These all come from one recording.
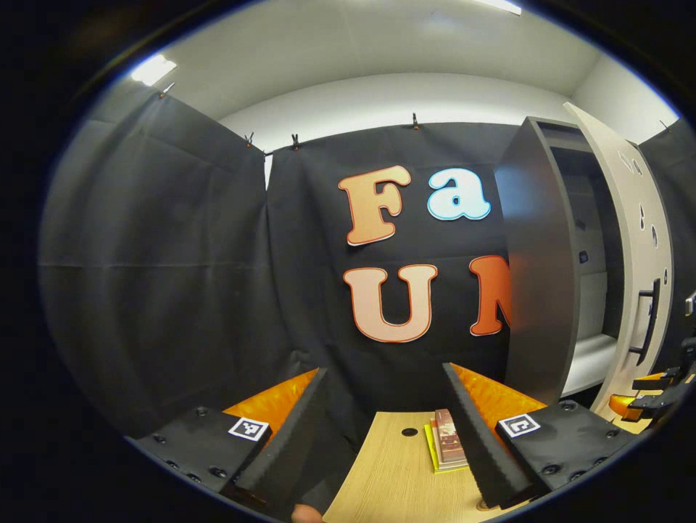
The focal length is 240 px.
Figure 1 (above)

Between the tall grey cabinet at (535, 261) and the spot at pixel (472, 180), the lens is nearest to the tall grey cabinet at (535, 261).
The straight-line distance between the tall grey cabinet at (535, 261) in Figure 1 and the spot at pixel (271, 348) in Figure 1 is 89 centimeters.
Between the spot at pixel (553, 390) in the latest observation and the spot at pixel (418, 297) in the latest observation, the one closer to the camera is the spot at pixel (553, 390) in the latest observation.
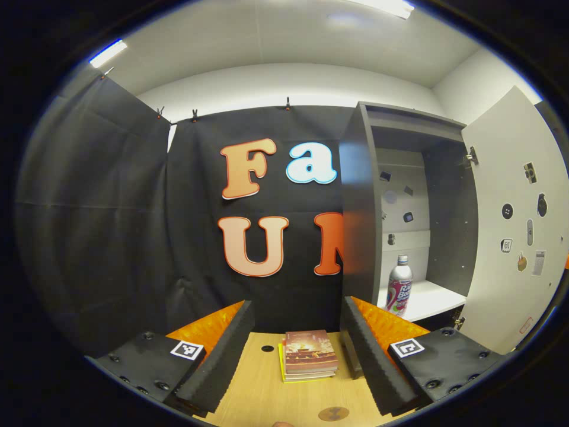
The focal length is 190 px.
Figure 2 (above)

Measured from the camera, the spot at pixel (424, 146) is 54 centimeters away.
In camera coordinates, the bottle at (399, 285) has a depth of 38 centimeters.
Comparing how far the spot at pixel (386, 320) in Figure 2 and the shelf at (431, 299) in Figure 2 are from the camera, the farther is the shelf at (431, 299) in Figure 2.
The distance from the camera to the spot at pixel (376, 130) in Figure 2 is 44 centimeters.
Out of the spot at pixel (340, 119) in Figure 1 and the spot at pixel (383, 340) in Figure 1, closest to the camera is the spot at pixel (383, 340) in Figure 1.
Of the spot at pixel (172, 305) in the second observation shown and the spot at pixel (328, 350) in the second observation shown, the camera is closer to the spot at pixel (328, 350) in the second observation shown.
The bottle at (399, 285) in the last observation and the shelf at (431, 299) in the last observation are 22 centimeters apart.
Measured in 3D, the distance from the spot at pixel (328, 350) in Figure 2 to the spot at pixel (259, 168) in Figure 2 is 93 centimeters.
